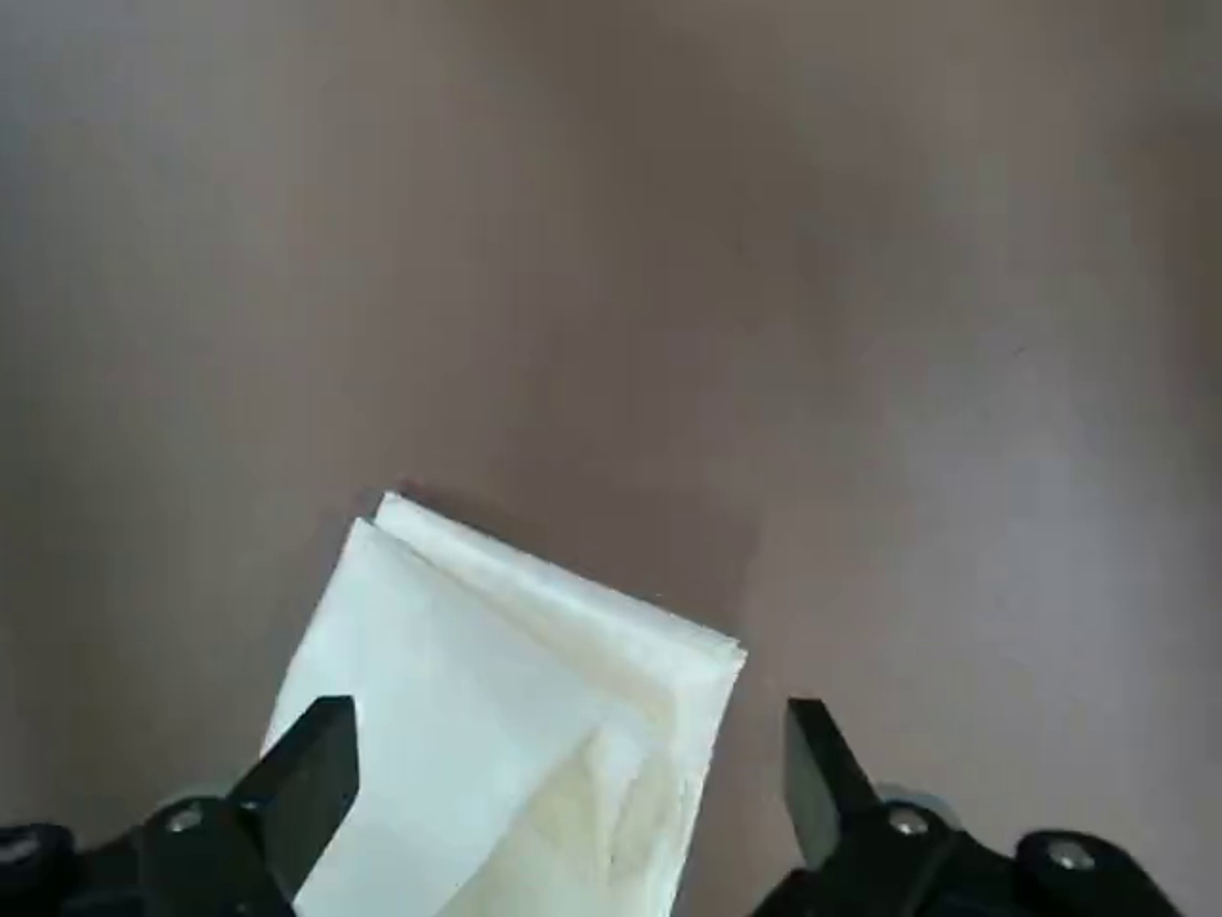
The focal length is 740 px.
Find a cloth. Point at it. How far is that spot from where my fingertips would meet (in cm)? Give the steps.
Where the fingertips would meet: at (575, 709), depth ≈ 15.6 cm
Cloth: at (541, 711), depth ≈ 33.1 cm
Forward = object depth - fingertip depth = 33.1 - 15.6 = 17.5 cm
Right of the fingertips ≈ -2.4 cm
Down from the fingertips ≈ 5.8 cm
Distance = sqrt(forward^2 + right^2 + down^2) = sqrt(17.5^2 + (-2.4)^2 + 5.8^2) = 18.6 cm
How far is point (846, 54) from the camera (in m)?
0.381
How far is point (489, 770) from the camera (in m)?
0.327
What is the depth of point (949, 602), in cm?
39.2
